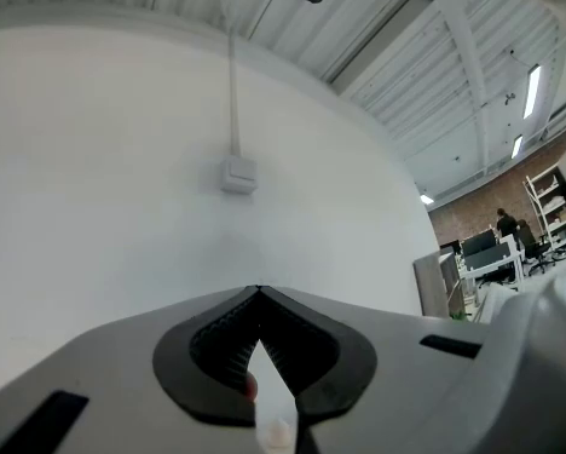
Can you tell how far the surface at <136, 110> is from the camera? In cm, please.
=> ~33.5 centimetres
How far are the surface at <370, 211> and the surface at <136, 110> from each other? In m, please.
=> ~0.984 metres
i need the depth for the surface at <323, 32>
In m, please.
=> ~0.826 metres
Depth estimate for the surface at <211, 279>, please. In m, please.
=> ~0.363 metres
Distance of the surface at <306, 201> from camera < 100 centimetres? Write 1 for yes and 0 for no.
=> 1
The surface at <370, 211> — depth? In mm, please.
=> ~836 millimetres
